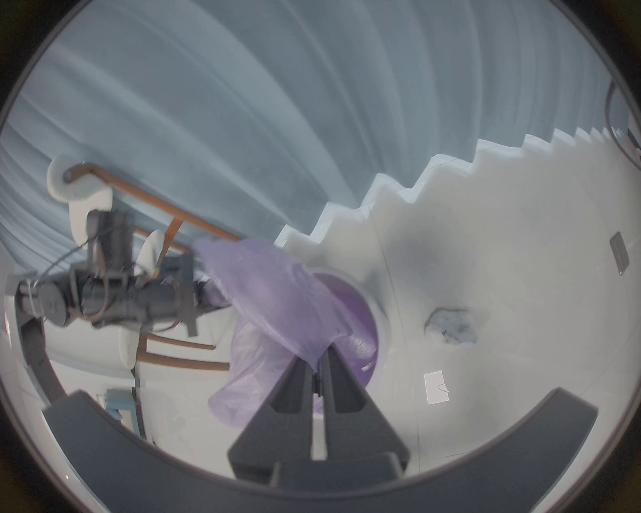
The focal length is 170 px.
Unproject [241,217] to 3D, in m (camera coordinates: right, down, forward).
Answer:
(-0.258, -0.131, 0.532)

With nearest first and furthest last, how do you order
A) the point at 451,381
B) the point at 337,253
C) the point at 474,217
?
the point at 451,381 → the point at 474,217 → the point at 337,253

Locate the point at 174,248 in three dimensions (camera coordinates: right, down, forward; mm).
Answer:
(-637, -39, 619)

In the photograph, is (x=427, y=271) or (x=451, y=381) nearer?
(x=451, y=381)

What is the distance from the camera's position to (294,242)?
664mm

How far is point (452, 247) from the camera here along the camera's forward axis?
1.176 ft

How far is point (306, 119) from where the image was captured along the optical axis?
0.896ft

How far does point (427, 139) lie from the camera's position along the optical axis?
0.353 meters

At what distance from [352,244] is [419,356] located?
352mm

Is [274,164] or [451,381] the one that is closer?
[451,381]

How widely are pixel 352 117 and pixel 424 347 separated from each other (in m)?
0.546

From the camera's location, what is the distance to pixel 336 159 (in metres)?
0.375

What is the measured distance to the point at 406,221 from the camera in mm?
450

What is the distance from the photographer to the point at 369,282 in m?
0.457

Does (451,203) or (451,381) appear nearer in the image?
(451,381)

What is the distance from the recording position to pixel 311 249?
0.606 metres

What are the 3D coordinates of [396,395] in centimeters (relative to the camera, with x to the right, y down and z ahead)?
(17.5, 31.5, 30.9)

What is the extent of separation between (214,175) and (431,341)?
0.689 metres

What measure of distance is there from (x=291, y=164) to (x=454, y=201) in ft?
1.487

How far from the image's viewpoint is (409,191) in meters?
0.470

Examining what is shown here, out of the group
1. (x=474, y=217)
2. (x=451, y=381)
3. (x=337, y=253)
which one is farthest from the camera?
(x=337, y=253)

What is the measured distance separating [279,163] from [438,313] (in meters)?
0.518

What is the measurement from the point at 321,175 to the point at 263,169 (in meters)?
0.166
